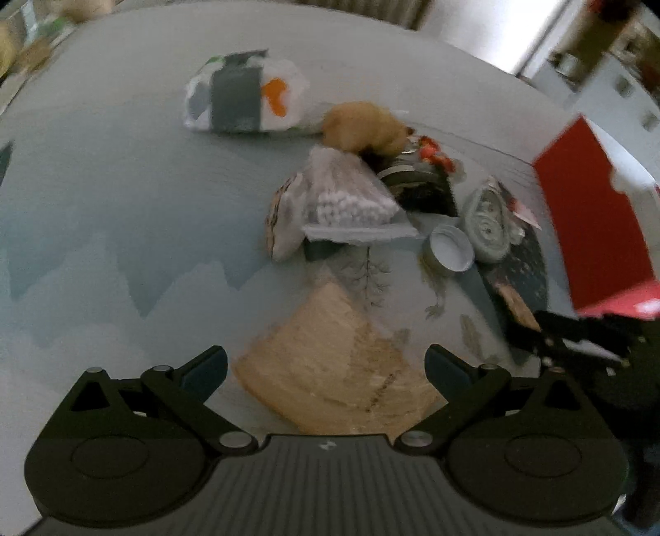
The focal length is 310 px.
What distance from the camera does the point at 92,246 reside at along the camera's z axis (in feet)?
0.608

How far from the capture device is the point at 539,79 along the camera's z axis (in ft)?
6.234

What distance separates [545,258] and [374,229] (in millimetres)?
219

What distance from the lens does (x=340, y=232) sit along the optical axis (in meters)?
0.175

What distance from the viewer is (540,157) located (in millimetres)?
309

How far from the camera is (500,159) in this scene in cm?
30.9

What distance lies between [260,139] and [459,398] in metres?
0.247

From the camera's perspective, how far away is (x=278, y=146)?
24.7cm

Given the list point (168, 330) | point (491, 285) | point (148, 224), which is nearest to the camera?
point (168, 330)

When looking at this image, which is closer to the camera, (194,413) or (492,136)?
(194,413)

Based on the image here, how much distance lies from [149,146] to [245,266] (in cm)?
15.1

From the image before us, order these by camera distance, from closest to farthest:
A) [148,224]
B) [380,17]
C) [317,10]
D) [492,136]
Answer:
[148,224]
[492,136]
[317,10]
[380,17]

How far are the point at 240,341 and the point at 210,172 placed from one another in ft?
0.444

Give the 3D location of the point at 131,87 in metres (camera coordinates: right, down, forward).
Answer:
(-0.221, -0.214, 0.250)

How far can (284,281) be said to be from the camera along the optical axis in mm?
206

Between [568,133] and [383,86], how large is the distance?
0.769 ft

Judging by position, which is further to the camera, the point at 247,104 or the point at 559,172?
the point at 559,172

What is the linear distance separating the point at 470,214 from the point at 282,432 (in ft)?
0.735

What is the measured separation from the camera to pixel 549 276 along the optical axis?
0.856ft

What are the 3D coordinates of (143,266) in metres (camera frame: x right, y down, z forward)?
(-0.127, -0.007, 0.190)

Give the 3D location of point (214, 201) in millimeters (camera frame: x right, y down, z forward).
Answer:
(-84, -57, 218)

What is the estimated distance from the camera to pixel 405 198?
22.3cm

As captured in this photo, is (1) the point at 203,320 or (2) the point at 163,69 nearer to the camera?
(1) the point at 203,320
